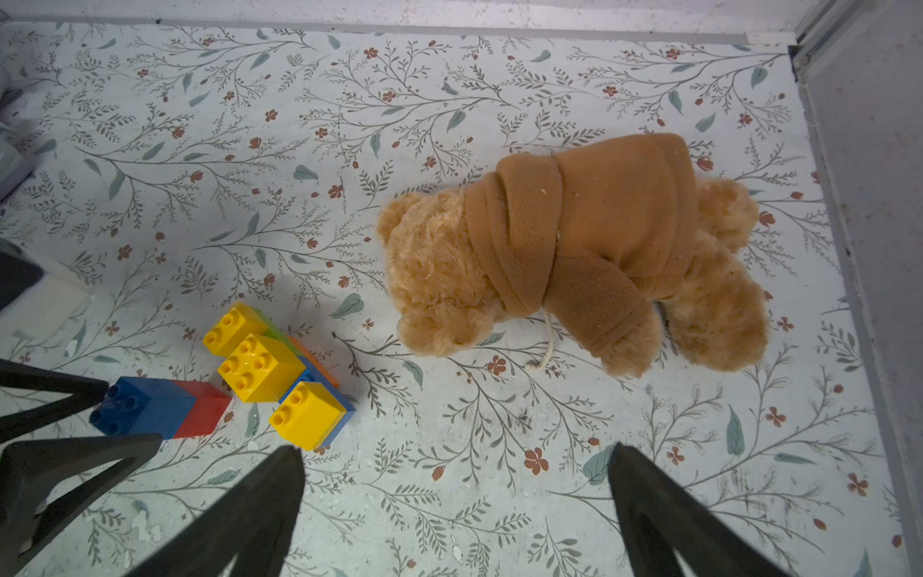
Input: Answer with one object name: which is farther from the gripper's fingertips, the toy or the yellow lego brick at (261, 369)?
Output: The toy
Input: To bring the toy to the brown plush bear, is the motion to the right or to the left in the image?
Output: Right
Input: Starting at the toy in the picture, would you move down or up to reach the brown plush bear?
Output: Up
